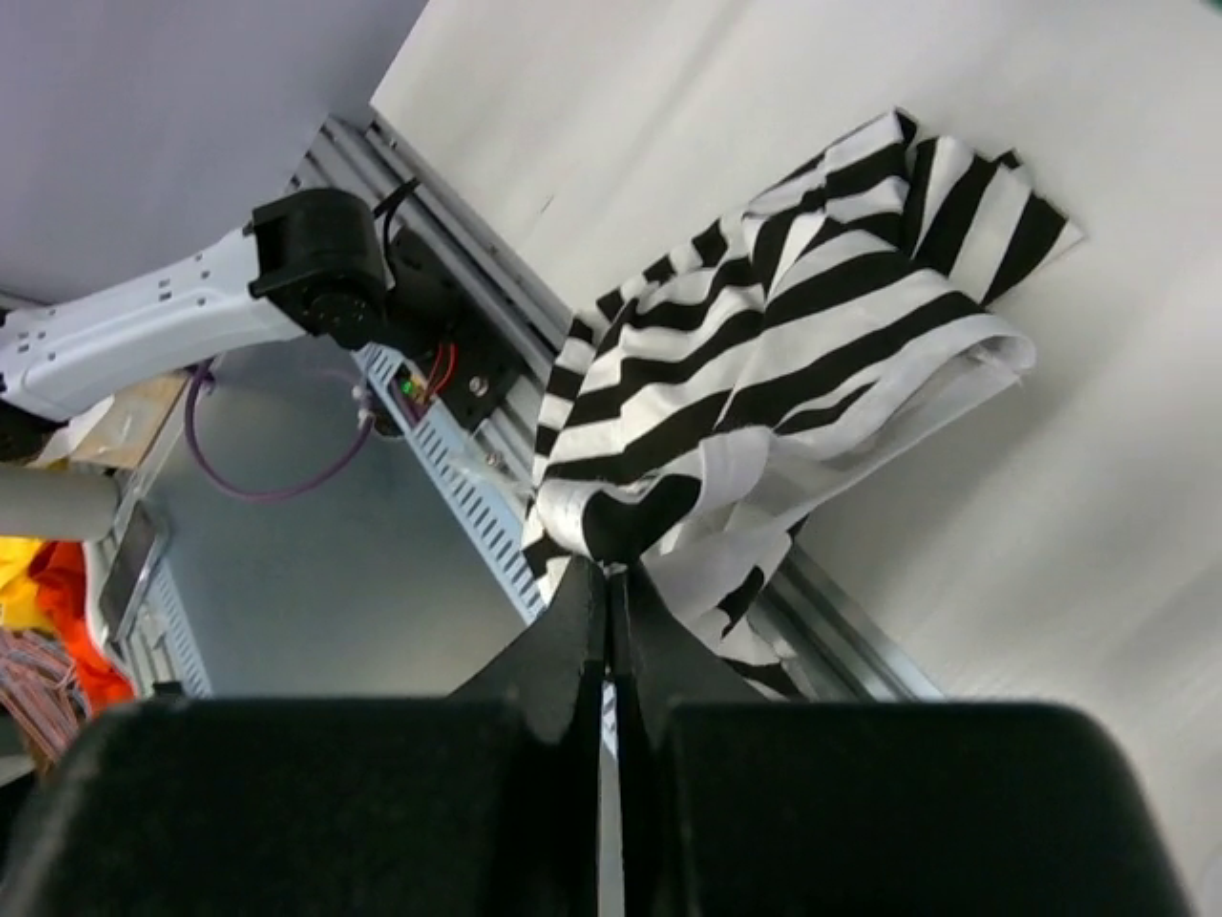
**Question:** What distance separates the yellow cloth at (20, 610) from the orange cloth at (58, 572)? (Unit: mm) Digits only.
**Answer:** 136

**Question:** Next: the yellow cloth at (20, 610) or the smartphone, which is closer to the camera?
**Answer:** smartphone

